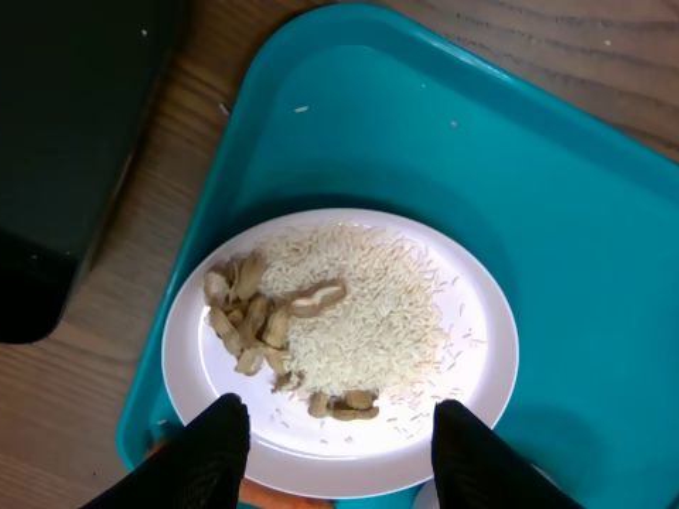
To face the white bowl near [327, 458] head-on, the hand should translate 0.009 meters left and 0.167 meters down.
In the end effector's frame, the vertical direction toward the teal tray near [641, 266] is down.
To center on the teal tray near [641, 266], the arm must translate right.
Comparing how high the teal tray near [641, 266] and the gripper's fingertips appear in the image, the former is higher.
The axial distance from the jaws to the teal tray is 0.142 meters.
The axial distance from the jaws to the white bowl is 0.130 meters.
